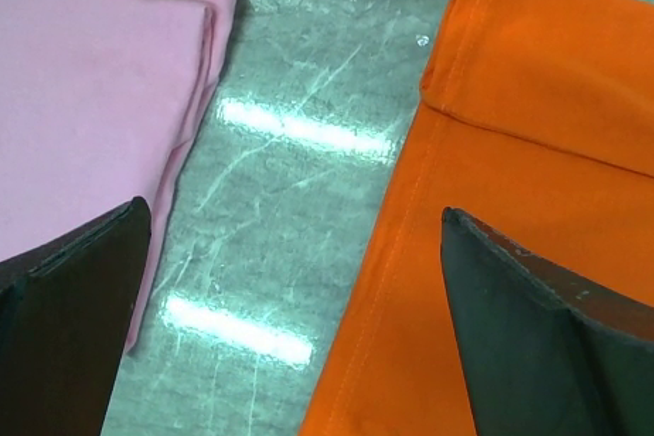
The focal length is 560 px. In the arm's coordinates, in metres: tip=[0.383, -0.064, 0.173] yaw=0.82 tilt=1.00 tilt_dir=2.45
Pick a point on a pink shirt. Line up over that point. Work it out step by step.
Pink shirt: at (36, 98)
Going straight down, the gripper lands at: (333, 217)
Gap right in the picture ≈ -0.168 m
Gap up in the picture ≈ 0.064 m
Picture right, in the arm's axes = (cos(yaw), sin(yaw)) = (cos(0.82), sin(0.82)) = (0.682, 0.731)
Picture up, in the arm's axes = (-sin(yaw), cos(yaw)) = (-0.731, 0.682)
Move = gap right * picture right + gap up * picture up = -0.168 * (0.682, 0.731) + 0.064 * (-0.731, 0.682) = (-0.161, -0.079) m
Goal = tip + move = (0.383, -0.064) + (-0.161, -0.079) = (0.222, -0.143) m
Length of the move = sqrt((-0.161)^2 + (-0.079)^2) = 0.179 m
Lined up to begin with (within 0.02 m)? 0.179 >= 0.02, so no
